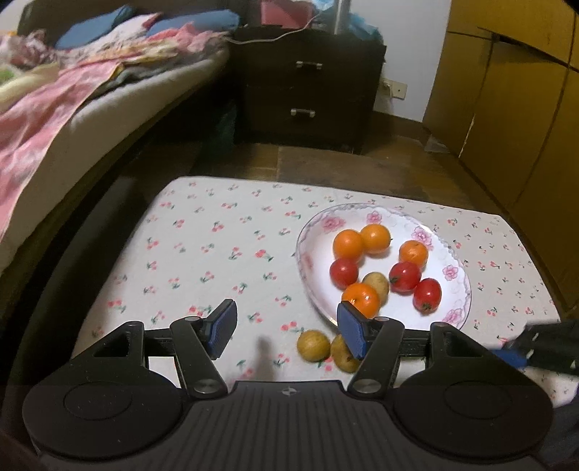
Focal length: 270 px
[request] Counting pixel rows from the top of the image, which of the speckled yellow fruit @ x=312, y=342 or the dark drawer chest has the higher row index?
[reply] the speckled yellow fruit
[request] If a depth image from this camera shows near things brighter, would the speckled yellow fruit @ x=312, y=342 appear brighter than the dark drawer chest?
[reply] yes
